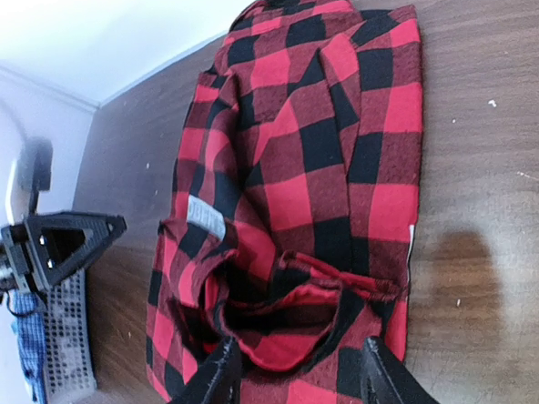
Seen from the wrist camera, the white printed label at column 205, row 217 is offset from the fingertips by 3.4 inches to the left.
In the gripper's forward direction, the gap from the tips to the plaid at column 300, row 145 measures 6.8 inches.
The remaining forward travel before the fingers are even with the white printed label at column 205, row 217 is 7.1 inches.
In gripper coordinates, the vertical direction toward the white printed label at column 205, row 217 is down.
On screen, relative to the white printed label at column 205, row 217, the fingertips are lower.
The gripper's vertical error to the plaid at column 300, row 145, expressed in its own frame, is 0.8 inches up.
